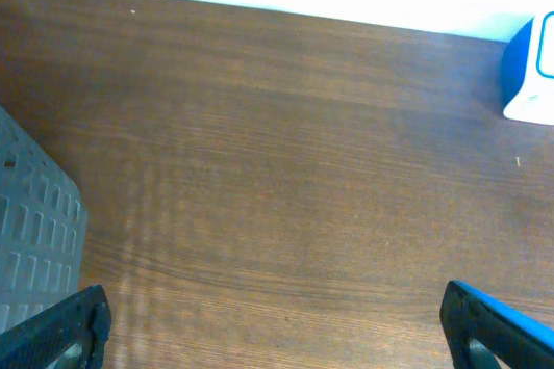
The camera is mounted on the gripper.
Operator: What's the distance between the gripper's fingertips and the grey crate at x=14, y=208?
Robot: The gap is 26.8 centimeters.
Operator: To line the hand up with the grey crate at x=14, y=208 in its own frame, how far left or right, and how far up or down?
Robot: Move the gripper 20.8 centimeters left and 6.2 centimeters down.
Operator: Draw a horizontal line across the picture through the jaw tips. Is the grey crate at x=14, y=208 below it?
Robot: No.
